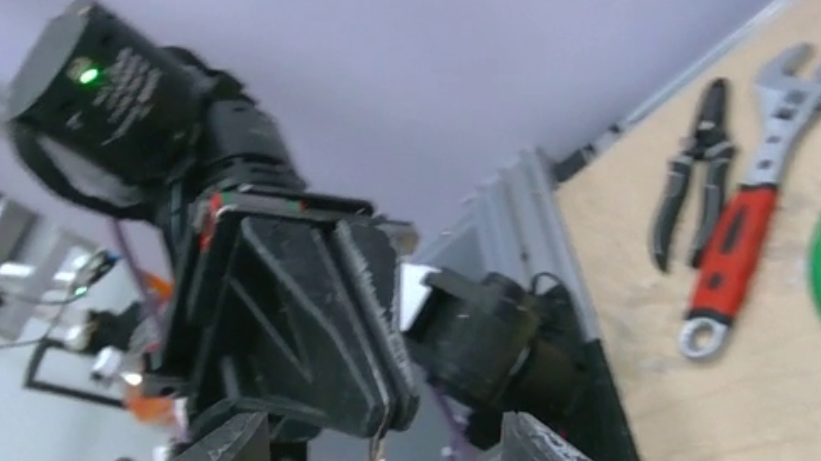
Query: Would the gripper still be short of the red-handled wrench @ (743, 249) after advancing 20 cm in the direction it points?
Result: yes
